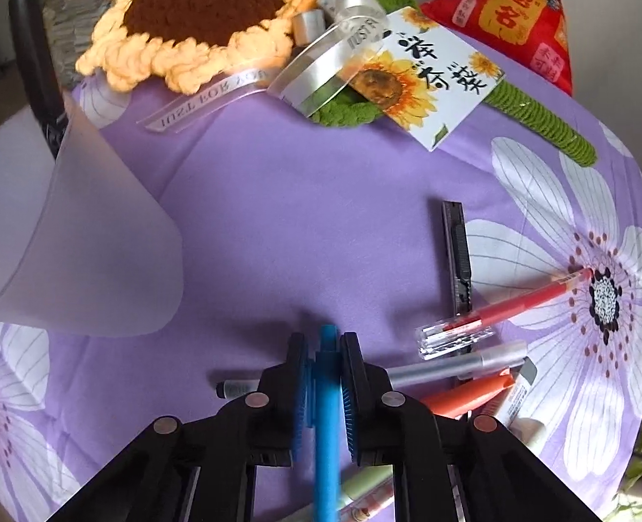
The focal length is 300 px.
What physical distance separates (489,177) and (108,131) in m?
0.259

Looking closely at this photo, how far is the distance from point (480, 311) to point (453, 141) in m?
0.106

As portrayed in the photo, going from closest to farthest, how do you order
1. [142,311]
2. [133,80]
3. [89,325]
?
[89,325] < [142,311] < [133,80]

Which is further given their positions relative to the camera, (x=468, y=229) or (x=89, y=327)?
(x=468, y=229)

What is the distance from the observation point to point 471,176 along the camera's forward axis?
158 mm

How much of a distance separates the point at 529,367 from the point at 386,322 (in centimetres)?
8.2

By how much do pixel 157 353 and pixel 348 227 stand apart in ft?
0.369

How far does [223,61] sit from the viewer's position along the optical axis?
14.1cm

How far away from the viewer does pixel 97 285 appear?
73 millimetres

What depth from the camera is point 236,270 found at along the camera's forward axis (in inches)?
5.46

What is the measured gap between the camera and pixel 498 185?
0.158 m

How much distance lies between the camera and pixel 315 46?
12.1cm

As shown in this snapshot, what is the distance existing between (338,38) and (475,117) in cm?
11.2

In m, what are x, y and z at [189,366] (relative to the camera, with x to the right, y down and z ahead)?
(-0.061, 0.049, 0.125)

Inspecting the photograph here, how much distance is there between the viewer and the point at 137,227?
0.091 meters

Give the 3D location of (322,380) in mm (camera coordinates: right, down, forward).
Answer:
(1, 46, 110)

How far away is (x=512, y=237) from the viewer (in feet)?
0.491

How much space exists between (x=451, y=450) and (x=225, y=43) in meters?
0.223

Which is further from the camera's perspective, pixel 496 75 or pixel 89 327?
pixel 496 75

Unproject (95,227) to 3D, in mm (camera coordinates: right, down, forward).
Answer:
(-61, -9, 65)

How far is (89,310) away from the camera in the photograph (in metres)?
0.076

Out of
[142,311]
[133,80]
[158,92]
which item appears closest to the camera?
[142,311]

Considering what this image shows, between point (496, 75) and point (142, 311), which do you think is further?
point (496, 75)
